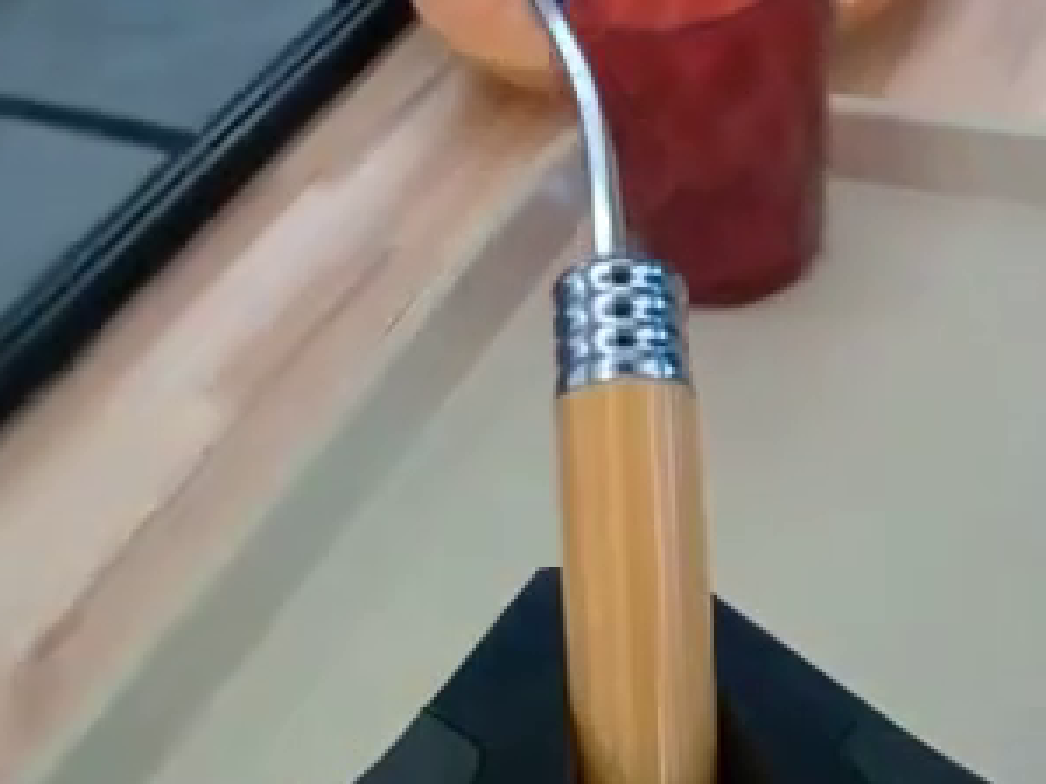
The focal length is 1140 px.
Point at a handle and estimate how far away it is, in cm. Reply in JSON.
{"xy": [638, 558], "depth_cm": 8.3}
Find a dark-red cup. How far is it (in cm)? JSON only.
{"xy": [676, 43], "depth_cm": 30.6}
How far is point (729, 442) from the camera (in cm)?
34.8
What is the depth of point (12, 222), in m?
2.360
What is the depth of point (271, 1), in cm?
272.2
